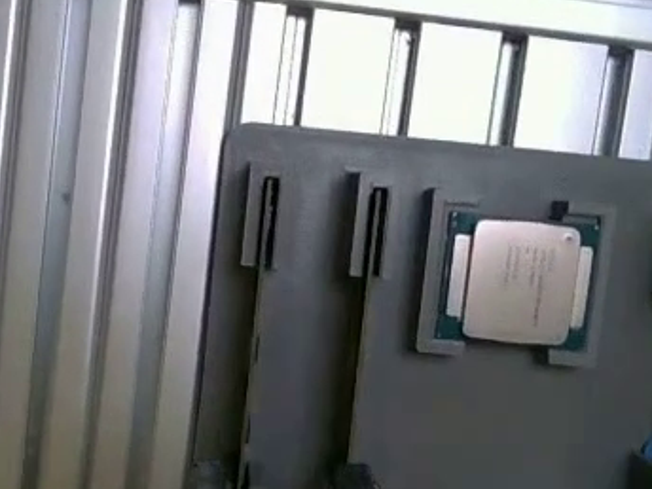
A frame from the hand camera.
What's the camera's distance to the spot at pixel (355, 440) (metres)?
Roughly 0.270 m

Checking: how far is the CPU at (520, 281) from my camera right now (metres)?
Roughly 0.268 m

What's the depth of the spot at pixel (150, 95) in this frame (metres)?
Roughly 0.270 m

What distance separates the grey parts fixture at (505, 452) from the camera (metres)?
Roughly 0.285 m

